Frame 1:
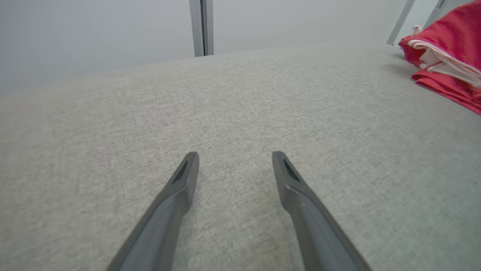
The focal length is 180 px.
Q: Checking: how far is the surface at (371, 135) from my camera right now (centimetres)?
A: 14.7 cm.
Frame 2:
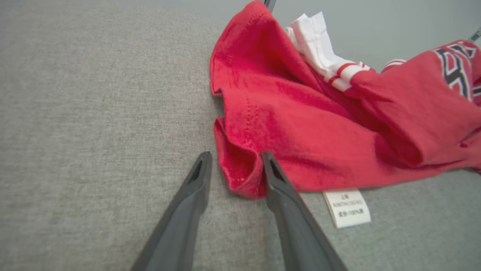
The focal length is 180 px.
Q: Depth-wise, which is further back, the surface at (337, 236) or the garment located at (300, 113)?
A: The garment located at (300, 113).
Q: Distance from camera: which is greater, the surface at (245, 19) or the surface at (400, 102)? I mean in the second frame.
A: The surface at (245, 19).
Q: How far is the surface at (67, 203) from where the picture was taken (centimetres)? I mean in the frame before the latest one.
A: 9.4 cm.
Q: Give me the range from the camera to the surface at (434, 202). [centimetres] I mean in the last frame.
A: 13.7 cm.
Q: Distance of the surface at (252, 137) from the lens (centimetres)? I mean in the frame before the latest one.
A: 13.5 cm.
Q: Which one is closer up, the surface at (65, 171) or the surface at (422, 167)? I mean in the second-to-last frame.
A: The surface at (65, 171).
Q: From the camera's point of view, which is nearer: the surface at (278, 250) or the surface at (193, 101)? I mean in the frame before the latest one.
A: The surface at (278, 250).
